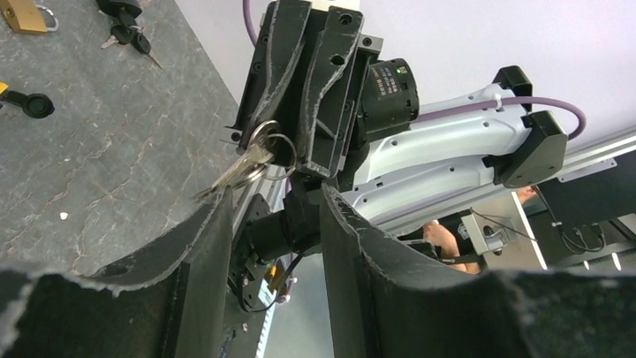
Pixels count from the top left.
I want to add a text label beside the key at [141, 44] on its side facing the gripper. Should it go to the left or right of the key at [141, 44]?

Right

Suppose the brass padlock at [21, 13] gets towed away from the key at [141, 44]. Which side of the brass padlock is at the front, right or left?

Left

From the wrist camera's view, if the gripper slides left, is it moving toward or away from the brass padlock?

Toward

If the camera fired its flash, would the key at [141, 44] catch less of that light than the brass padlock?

Yes

